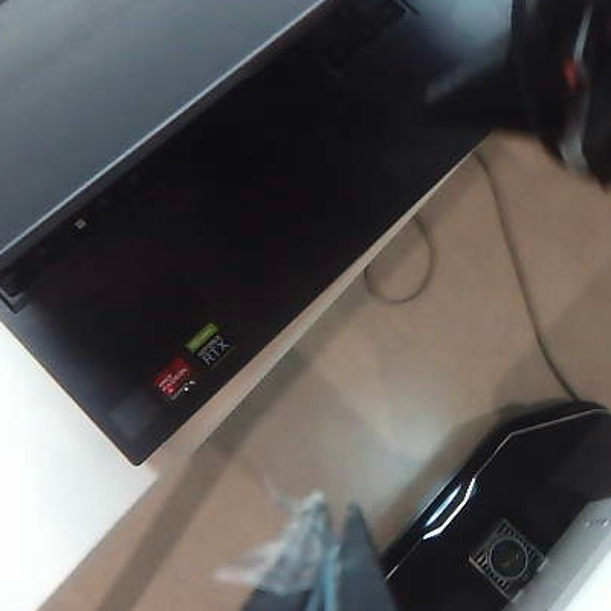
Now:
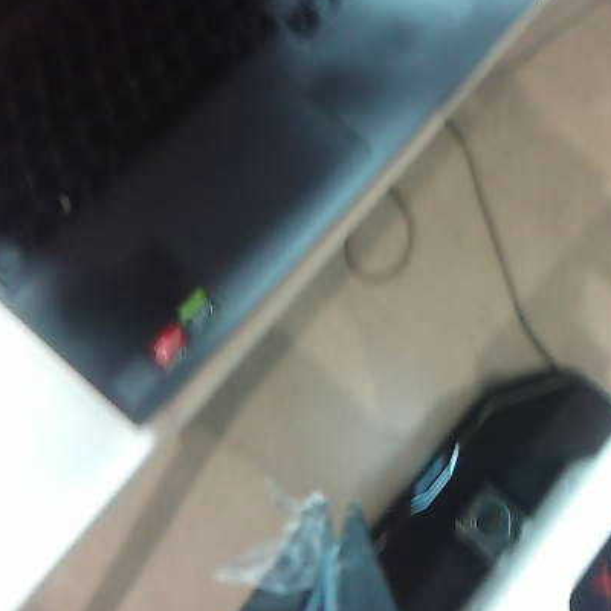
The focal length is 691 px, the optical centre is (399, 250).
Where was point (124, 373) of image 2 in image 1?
[125, 409]
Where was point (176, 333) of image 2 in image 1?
[182, 369]
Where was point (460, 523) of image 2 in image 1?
[473, 558]
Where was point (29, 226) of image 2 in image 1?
[41, 248]
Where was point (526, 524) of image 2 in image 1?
[544, 565]
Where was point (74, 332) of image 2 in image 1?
[80, 360]
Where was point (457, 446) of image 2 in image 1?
[474, 477]
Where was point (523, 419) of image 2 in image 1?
[541, 453]
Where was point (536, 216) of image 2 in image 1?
[561, 243]
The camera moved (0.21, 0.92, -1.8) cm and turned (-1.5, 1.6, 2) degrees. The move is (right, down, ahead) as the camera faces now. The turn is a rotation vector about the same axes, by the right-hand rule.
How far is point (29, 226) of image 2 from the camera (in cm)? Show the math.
Same point in image 1: (41, 248)
Lens distortion: small
With the camera's turn undone = (41, 248) rotated by (1.5, -1.6, -2) degrees = (16, 243)
Disparity in y = 243 − 226 = 17 px
Pixels from centre = 243 − 250 = -7 px
Depth = (focal length × move down − pixels from centre × move ahead) / disparity = (691 × 0.92 − (-7) × (-1.8)) / 17 = (635.72 − 12.6) / 17 = 623.12 / 17 = 36.7 cm
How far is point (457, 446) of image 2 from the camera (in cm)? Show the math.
Same point in image 1: (474, 477)
Lens distortion: small
With the camera's turn undone = (474, 477) rotated by (1.5, -1.6, -2) degrees = (461, 454)
Disparity in y = 454 − 446 = 8 px, too small to triangulate
Depth ≈ 102.7 cm
